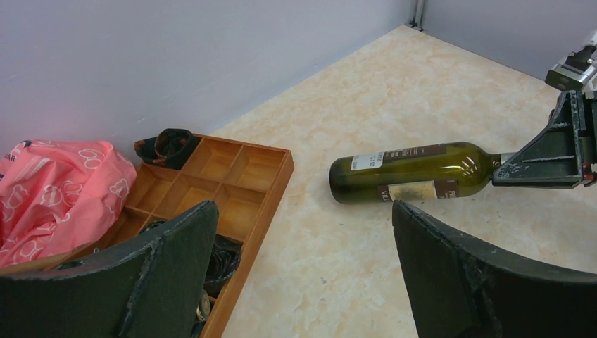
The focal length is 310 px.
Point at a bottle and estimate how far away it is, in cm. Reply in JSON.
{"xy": [444, 170], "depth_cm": 38.1}
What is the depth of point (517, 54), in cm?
68.8
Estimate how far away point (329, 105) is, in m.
0.65
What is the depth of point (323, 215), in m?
0.49
